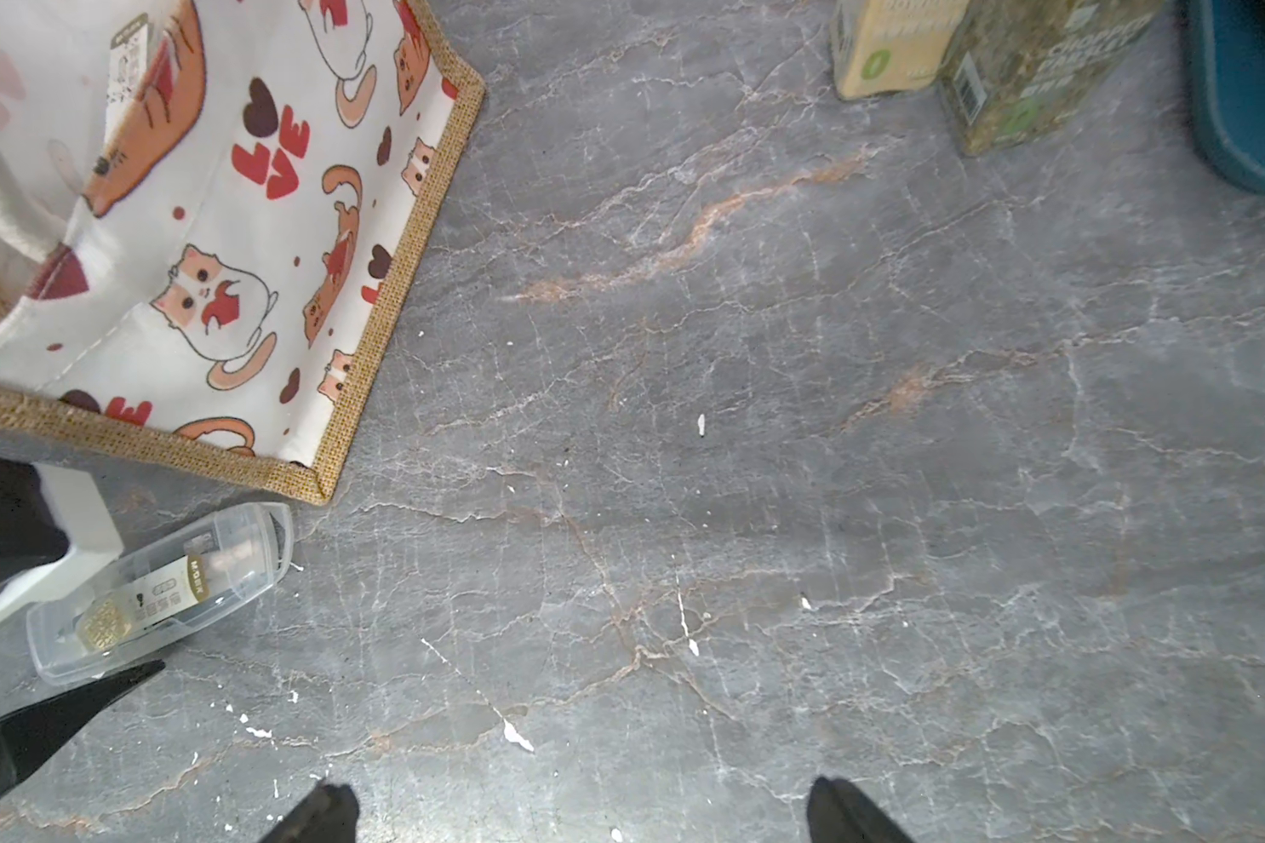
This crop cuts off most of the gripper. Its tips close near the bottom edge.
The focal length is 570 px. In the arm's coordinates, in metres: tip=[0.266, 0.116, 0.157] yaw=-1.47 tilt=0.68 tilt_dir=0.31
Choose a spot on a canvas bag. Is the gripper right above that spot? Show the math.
Canvas bag: at (188, 343)
Going straight down, the gripper lands at: (645, 691)
Offset right in the picture ~ -0.144 m
Offset up in the picture ~ 0.110 m
Picture right, in the arm's axes = (cos(yaw), sin(yaw)) = (cos(-1.47), sin(-1.47)) = (0.101, -0.995)
Picture up, in the arm's axes = (-sin(yaw), cos(yaw)) = (0.995, 0.101)
Move = offset right * picture right + offset up * picture up = -0.144 * (0.101, -0.995) + 0.110 * (0.995, 0.101) = (0.095, 0.154) m
New position = tip + move = (0.266, 0.116) + (0.095, 0.154) = (0.361, 0.270) m
Length of the move = sqrt(0.095**2 + 0.154**2) = 0.181 m
Lined up (within 0.02 m)? 0.181 >= 0.02, so no
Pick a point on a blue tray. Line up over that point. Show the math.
Blue tray: at (1250, 98)
Going straight down, the gripper lands at: (645, 691)
Offset right in the picture ~ 0.238 m
Offset up in the picture ~ 0.215 m
Picture right, in the arm's axes = (cos(yaw), sin(yaw)) = (cos(-1.47), sin(-1.47)) = (0.101, -0.995)
Picture up, in the arm's axes = (-sin(yaw), cos(yaw)) = (0.995, 0.101)
Move = offset right * picture right + offset up * picture up = 0.238 * (0.101, -0.995) + 0.215 * (0.995, 0.101) = (0.238, -0.215) m
New position = tip + move = (0.266, 0.116) + (0.238, -0.215) = (0.504, -0.099) m
Length of the move = sqrt(0.238**2 + (-0.215)**2) = 0.321 m
Lined up before moving (within 0.02 m)? 0.321 >= 0.02, so no
